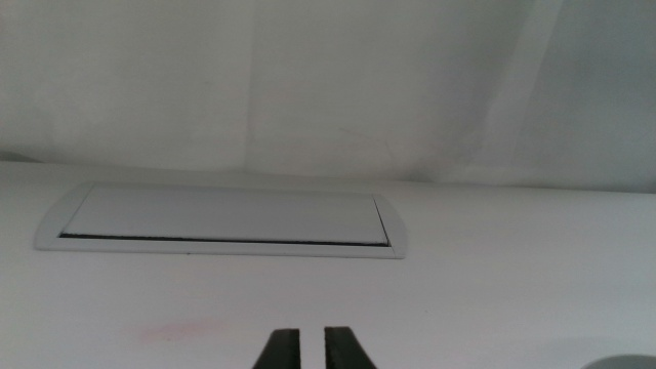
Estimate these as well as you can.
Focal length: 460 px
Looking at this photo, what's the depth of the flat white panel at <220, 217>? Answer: Roughly 46.1 cm.
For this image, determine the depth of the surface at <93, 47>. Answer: That's 46.7 cm.
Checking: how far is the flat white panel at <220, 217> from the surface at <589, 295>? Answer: roughly 34.8 cm
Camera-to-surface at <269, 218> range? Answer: 46.8 cm from the camera.
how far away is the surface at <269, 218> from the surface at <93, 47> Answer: I get 24.5 cm.
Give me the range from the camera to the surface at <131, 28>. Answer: I'd say 45.8 cm.
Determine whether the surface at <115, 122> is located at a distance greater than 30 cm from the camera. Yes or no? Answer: yes
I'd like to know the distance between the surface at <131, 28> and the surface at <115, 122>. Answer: The distance is about 10.9 cm.
